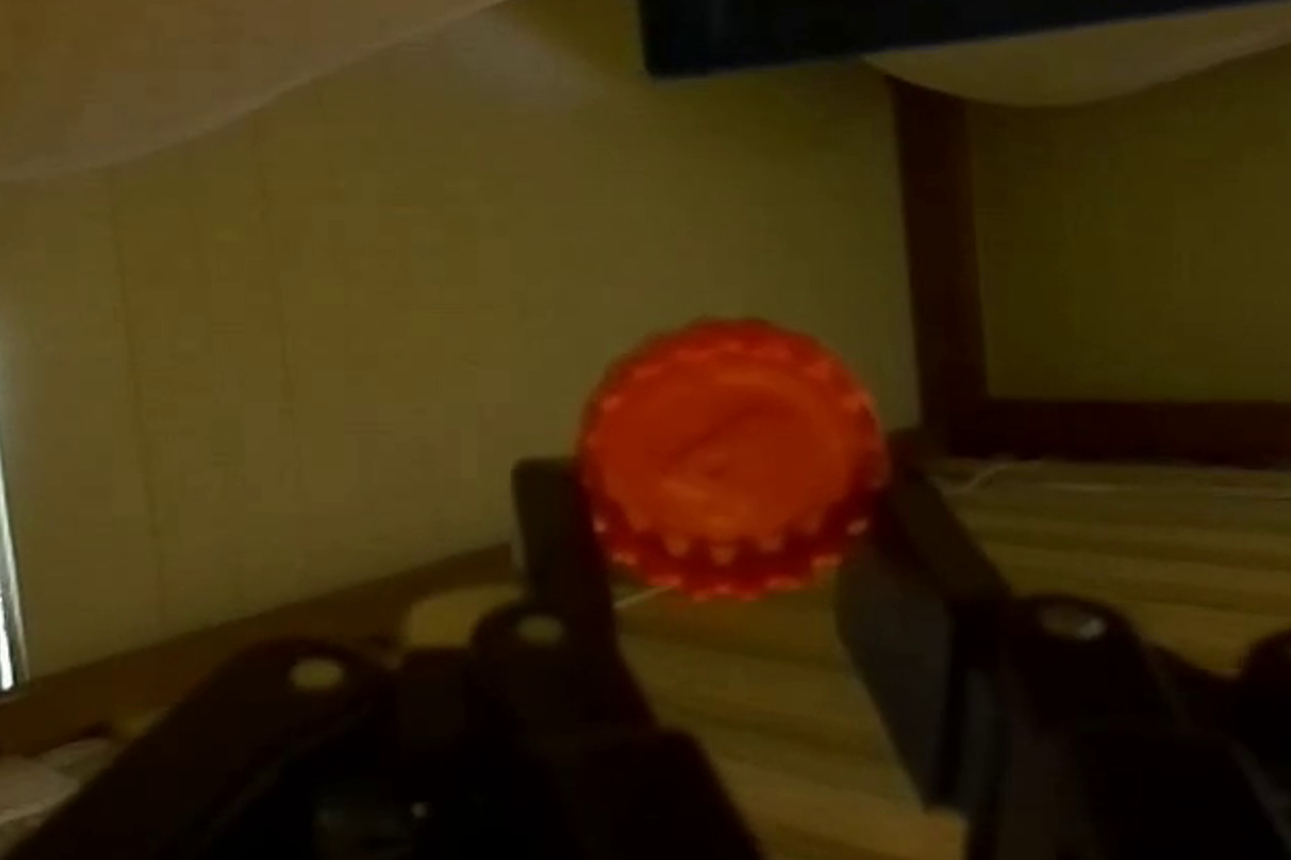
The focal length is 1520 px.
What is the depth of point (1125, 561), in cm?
143.5
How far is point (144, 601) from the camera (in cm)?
143.1
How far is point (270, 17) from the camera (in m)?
0.53
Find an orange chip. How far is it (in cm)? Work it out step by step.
Location: (733, 455)
Endpoints: (577, 466), (886, 451)
Size in pixels = sqrt((886 - 577)**2 + (466 - 451)**2) = 309 px
Real size ~ 3.3 cm
Distance from the camera = focal length * real size / size in pixels = 1520 * 3.3 / 309 = 16.2 cm
